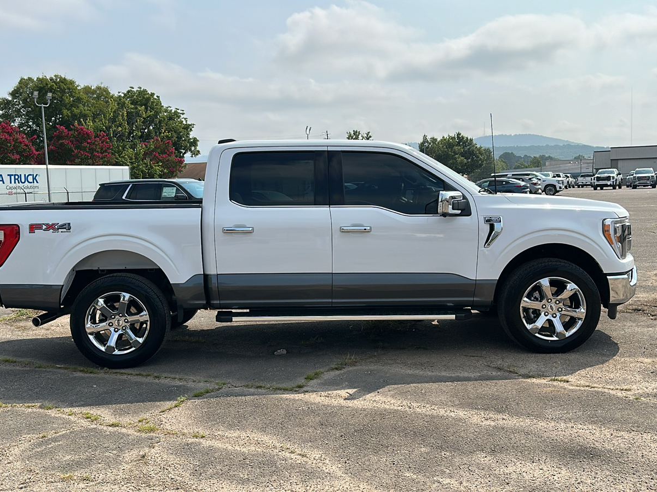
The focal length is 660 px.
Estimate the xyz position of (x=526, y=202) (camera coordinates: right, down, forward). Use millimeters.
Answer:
(1816, -399, 6076)

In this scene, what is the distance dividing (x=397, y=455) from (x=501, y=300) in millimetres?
2508

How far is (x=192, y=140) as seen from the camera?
7450 centimetres

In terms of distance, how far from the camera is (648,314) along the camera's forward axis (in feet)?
25.4

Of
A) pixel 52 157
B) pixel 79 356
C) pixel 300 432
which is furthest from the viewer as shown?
pixel 52 157

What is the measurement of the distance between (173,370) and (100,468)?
204 centimetres

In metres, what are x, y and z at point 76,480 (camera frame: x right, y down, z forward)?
(-1.43, 1.33, 3.67)

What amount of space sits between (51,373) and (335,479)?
3.39m

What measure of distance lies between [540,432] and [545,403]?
1.88ft

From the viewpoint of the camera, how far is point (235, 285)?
5884mm

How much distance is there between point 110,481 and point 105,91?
7642cm

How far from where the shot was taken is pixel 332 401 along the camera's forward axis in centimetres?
493

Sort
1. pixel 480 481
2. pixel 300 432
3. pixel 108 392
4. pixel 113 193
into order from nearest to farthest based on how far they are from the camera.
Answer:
pixel 480 481, pixel 300 432, pixel 108 392, pixel 113 193

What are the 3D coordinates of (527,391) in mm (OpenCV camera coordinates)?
(1524, 1114, 5084)

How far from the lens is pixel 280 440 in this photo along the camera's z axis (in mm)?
4203

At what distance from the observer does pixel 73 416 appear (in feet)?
15.5

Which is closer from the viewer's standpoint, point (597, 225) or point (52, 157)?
point (597, 225)

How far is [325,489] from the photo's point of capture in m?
3.53

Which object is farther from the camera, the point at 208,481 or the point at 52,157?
the point at 52,157

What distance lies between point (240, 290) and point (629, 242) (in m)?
3.73

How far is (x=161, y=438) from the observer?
426 centimetres

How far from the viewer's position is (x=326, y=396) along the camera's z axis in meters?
5.06

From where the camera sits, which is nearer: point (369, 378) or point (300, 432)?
point (300, 432)
